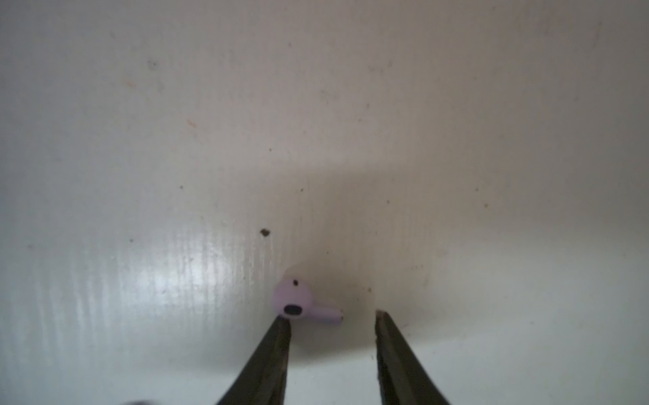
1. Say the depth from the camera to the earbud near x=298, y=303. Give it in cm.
9.5 centimeters
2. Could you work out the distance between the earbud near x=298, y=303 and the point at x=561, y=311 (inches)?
5.7 inches
